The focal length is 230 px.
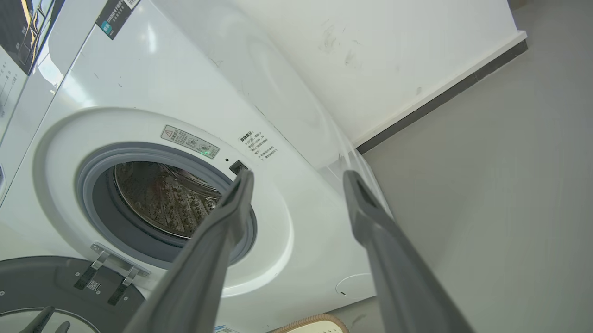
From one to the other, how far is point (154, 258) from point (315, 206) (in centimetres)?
40.5

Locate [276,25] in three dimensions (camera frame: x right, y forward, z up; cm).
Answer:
(-5.7, 75.0, 45.4)

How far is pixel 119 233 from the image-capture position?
48.6cm

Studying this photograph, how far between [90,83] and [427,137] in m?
0.91

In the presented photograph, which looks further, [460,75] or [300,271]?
[460,75]

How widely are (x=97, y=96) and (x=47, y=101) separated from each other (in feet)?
0.26

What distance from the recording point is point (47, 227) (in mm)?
442

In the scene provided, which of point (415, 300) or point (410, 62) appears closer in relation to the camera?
point (415, 300)

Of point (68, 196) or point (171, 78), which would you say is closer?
point (171, 78)

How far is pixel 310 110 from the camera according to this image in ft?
1.91

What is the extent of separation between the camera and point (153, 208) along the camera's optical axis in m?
0.63

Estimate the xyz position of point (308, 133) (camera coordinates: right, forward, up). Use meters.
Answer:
(0.026, 0.430, 0.056)

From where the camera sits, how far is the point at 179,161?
360 millimetres

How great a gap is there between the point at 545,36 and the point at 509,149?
52.9 centimetres

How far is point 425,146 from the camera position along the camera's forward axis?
794 millimetres

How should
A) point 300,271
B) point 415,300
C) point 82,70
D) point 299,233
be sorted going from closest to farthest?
point 415,300 → point 82,70 → point 299,233 → point 300,271

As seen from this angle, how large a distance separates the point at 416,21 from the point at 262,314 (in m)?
1.00

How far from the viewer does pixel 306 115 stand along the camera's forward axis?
509 mm

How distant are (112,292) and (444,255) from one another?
75.1cm

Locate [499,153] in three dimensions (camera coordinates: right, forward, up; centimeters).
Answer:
(55.1, 59.6, 2.7)

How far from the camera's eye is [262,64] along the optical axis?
0.44m

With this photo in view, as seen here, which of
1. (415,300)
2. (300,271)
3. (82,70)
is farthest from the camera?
(300,271)

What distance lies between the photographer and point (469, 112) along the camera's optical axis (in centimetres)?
75.9
